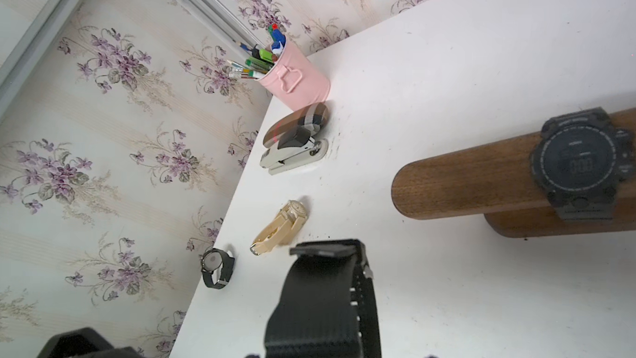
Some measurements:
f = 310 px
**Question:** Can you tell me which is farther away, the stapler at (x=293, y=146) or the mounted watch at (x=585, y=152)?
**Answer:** The stapler

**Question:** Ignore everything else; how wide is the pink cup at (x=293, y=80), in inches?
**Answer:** 4.2 inches

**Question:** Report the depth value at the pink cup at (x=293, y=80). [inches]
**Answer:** 21.9 inches

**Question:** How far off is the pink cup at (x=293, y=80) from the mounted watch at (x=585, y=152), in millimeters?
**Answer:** 465 millimeters

